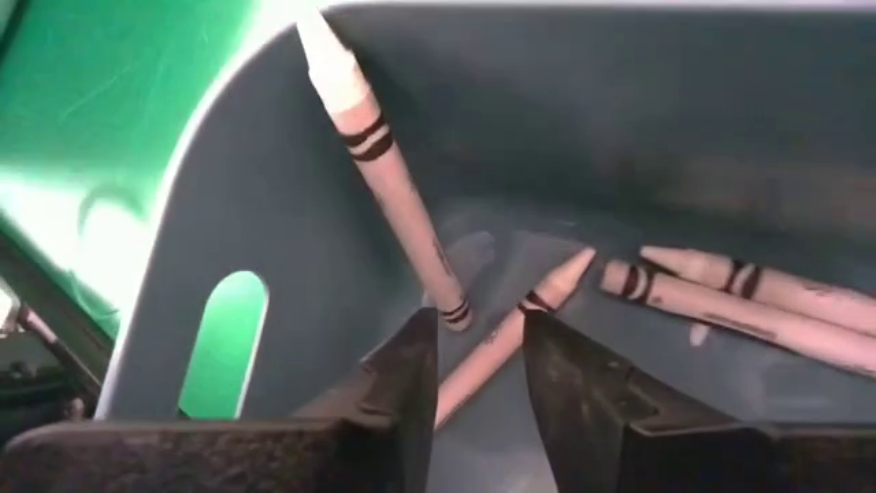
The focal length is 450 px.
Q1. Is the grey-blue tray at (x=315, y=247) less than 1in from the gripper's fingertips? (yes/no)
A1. No

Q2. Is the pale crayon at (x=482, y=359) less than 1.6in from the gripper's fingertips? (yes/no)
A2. Yes

